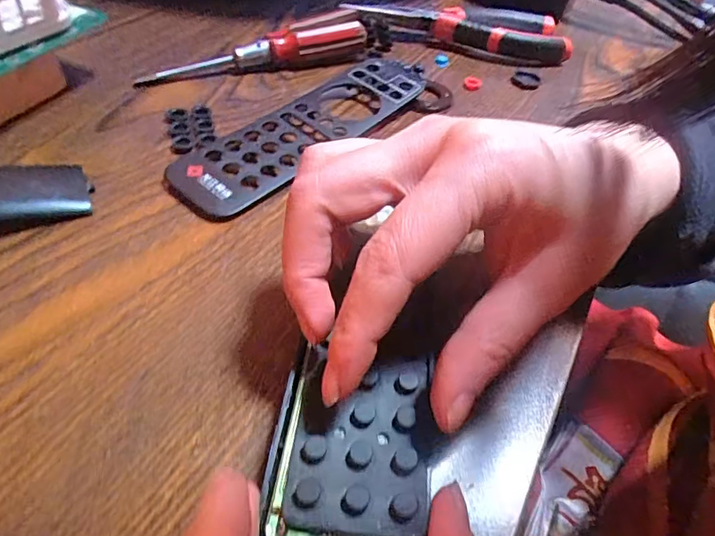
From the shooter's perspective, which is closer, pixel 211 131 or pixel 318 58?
pixel 211 131

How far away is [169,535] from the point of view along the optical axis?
0.134 metres

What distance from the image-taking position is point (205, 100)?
273 millimetres

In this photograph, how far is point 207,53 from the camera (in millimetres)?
304

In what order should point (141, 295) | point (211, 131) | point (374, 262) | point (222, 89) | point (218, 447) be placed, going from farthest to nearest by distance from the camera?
point (222, 89)
point (211, 131)
point (141, 295)
point (218, 447)
point (374, 262)

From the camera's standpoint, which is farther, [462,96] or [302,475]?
[462,96]

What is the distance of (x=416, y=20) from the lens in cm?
32.9

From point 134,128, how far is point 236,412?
0.536 ft

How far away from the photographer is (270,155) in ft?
0.781

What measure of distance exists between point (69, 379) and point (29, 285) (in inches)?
1.77

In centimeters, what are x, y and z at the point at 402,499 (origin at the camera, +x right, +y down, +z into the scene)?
(1.2, 6.2, 13.0)

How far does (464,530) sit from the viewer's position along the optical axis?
123 mm

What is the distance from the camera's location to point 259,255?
0.665 ft

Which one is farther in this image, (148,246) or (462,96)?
(462,96)

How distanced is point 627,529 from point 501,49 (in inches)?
11.67

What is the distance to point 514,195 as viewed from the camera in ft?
0.412

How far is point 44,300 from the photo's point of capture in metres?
0.176

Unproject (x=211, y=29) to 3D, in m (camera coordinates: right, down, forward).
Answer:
(-0.093, -0.151, 0.310)

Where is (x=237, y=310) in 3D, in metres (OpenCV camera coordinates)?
(-0.045, 0.016, 0.184)

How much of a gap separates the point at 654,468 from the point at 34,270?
0.314 m

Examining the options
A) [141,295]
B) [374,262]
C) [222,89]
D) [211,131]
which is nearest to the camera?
[374,262]

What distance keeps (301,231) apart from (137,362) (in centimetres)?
7.7

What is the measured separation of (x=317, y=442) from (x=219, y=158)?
14.8cm
